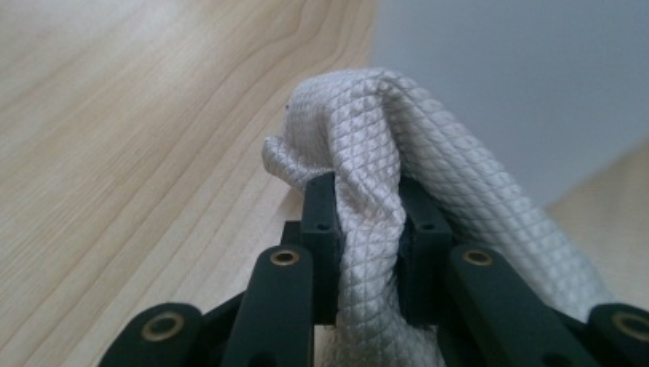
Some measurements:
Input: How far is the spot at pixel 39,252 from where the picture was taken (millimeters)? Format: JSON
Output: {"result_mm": 134}
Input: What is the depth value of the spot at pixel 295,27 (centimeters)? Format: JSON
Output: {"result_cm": 18.5}
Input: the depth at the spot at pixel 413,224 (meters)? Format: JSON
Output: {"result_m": 0.078}
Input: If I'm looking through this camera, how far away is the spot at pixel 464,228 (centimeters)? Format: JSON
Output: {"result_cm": 8.8}
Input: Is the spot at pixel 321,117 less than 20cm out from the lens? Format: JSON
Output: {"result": true}
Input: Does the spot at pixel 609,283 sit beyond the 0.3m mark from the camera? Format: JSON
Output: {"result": false}
